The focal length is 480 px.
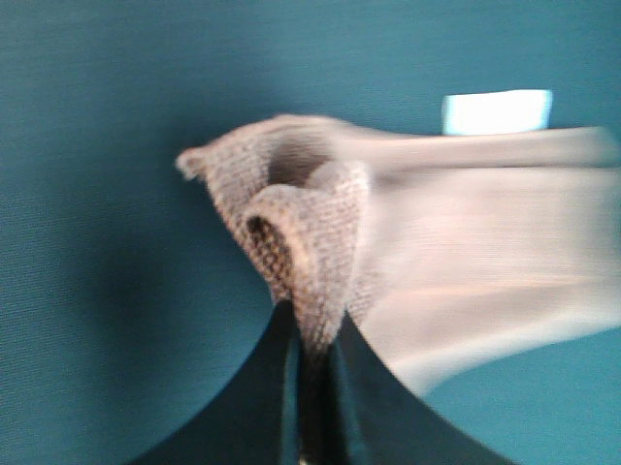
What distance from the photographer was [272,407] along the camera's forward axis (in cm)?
7.3

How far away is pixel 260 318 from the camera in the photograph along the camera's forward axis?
26.7 cm

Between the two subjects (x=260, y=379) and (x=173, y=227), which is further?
(x=173, y=227)

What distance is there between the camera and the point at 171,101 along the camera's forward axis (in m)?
0.251

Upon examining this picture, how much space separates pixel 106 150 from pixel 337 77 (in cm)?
13.6

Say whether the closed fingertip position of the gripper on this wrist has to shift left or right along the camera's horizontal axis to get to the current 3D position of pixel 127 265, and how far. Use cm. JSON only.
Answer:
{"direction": "left", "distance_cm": 9.1}

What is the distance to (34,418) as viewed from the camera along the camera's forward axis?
226mm

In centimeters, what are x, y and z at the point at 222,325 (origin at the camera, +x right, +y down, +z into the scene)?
(-4.7, 6.2, 26.0)

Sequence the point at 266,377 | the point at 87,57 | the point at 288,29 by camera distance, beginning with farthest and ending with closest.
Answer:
the point at 288,29, the point at 87,57, the point at 266,377

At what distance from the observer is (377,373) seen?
0.275ft

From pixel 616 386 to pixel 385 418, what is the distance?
372mm

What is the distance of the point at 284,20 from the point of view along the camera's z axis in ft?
0.899

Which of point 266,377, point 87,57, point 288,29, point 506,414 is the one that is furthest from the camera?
point 506,414

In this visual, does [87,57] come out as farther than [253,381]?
Yes

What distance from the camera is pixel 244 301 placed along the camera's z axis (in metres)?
0.264

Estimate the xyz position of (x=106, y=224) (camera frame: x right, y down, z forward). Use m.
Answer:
(-0.101, 0.006, 0.239)

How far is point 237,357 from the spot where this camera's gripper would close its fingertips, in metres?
0.155

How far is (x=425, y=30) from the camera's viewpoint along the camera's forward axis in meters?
0.307

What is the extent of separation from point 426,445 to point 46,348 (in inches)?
8.66

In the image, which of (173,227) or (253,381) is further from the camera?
(173,227)

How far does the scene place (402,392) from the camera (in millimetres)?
78

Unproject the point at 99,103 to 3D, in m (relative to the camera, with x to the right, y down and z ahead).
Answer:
(-0.104, -0.054, 0.239)

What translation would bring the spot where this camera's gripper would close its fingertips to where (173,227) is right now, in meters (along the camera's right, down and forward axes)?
(-0.071, -0.023, 0.129)

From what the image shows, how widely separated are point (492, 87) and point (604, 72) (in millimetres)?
107

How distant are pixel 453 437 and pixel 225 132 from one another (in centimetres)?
21.8

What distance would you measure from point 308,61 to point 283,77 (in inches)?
0.72

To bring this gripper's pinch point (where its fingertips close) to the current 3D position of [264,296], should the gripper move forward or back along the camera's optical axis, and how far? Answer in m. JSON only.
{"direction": "forward", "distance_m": 0.147}
